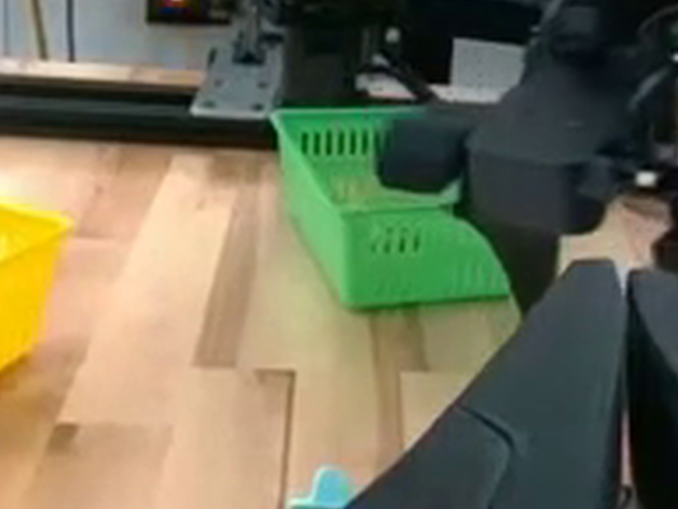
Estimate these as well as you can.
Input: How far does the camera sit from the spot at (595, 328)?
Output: 3.5 in from the camera.
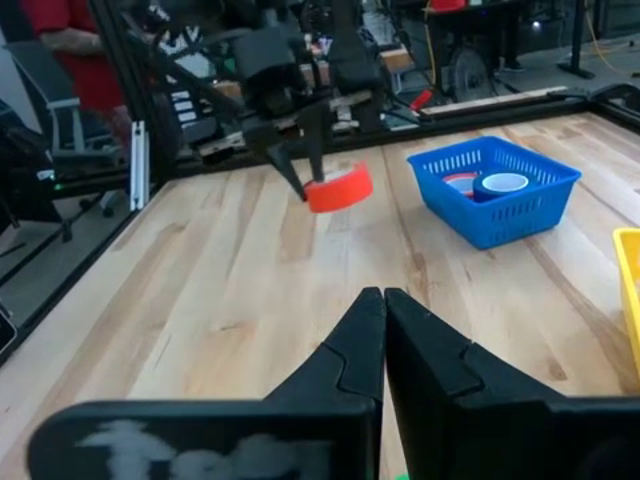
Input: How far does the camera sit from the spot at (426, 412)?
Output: 2.8 in from the camera.
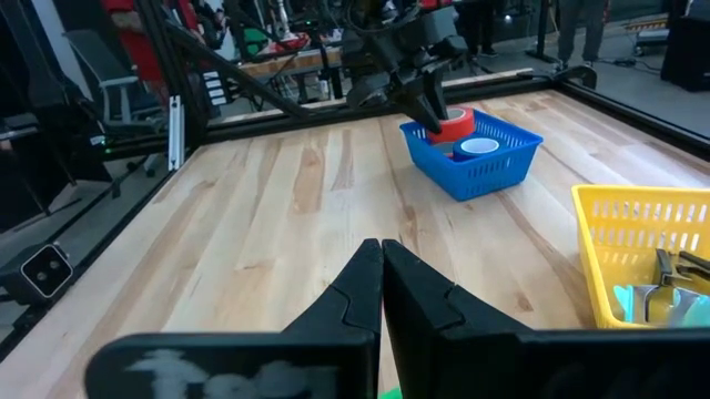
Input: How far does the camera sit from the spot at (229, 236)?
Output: 17.0 in from the camera.
